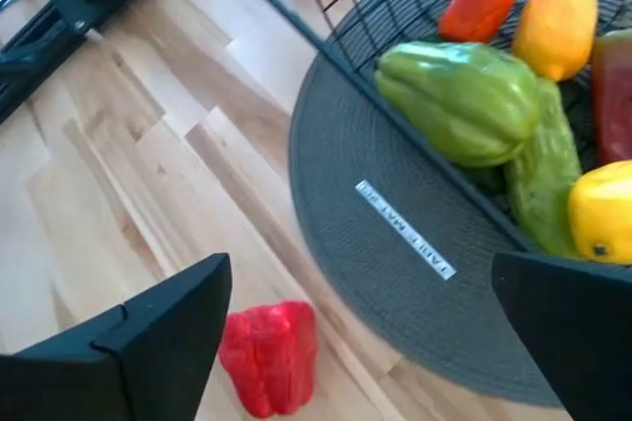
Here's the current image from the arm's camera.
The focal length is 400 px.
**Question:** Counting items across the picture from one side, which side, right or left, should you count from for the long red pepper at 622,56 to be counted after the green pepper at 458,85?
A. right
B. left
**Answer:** B

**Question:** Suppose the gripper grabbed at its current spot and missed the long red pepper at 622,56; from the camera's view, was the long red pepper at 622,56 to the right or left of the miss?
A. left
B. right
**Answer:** B

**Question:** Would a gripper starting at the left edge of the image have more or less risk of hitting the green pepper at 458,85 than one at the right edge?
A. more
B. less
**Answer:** B

